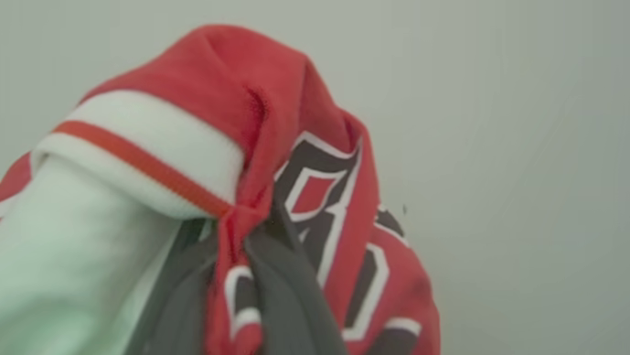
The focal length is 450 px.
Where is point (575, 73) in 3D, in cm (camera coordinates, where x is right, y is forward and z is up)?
(18.2, 34.9, 7.4)

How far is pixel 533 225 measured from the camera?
37.6 cm

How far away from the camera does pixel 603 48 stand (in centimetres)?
34.6

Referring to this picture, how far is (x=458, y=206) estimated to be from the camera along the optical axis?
367 mm

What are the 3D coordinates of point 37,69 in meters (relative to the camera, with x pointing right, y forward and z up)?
(-0.204, 0.295, 0.081)

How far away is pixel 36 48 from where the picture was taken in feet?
0.958

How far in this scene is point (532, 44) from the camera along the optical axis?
0.342 metres

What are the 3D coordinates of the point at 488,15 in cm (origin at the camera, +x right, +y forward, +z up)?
(12.0, 33.5, 11.4)

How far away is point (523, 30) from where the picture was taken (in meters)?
0.339

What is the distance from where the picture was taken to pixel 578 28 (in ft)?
1.122

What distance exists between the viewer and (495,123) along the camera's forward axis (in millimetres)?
353

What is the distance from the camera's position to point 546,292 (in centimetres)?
39.2
